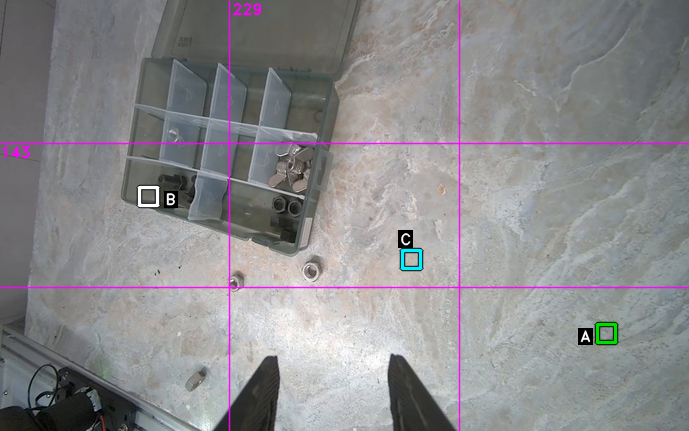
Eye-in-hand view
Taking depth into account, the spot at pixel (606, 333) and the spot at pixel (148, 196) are 24.1 inches apart.
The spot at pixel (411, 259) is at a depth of 11.5 inches.
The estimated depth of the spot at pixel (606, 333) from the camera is 9.4 inches.
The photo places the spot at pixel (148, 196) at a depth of 15.6 inches.
